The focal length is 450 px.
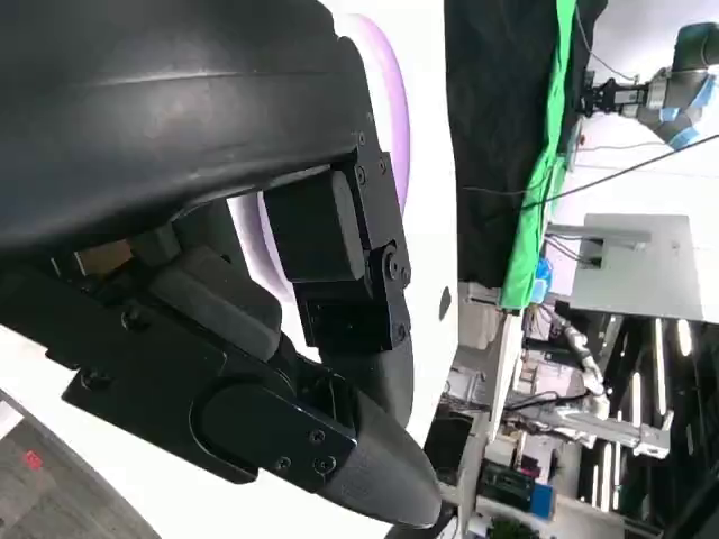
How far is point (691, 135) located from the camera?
1.103 metres

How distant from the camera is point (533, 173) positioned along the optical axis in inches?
32.79

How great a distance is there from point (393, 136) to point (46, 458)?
820mm

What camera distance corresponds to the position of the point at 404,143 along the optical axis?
35.9 centimetres

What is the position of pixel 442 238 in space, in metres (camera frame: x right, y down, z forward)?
(0.099, -0.042, 0.574)

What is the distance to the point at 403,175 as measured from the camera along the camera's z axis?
37.0 centimetres

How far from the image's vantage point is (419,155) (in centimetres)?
45.2

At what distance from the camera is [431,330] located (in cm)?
62.9

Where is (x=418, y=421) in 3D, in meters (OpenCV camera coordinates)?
(0.078, 0.222, 0.650)

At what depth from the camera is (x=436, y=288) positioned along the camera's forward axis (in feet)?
1.960

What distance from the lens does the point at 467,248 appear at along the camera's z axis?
947 millimetres

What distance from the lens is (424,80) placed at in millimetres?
422

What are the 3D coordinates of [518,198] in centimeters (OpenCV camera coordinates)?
(29.7, -14.3, 86.0)
